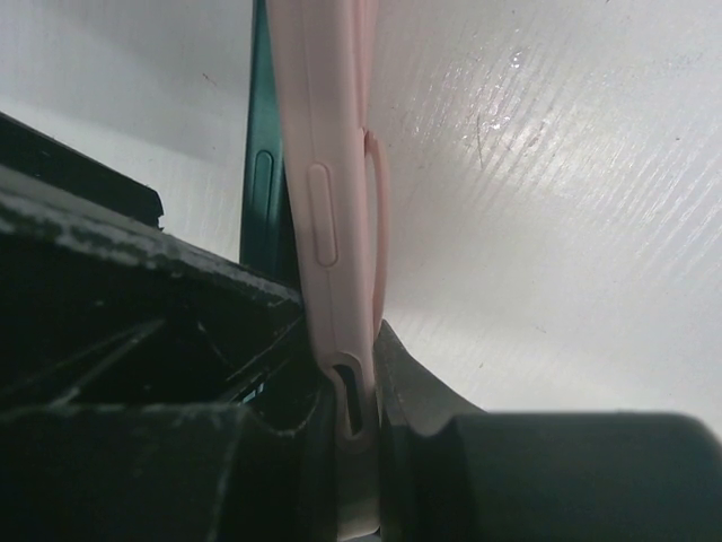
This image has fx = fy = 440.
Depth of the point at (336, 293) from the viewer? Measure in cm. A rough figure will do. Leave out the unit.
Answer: 8
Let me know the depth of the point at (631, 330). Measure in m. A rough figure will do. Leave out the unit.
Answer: 0.15
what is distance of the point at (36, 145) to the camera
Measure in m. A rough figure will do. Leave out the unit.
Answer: 0.09
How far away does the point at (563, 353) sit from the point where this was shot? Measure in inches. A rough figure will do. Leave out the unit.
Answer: 6
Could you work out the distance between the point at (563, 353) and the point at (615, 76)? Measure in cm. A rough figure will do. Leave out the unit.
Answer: 9
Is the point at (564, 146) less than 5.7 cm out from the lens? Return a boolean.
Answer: false
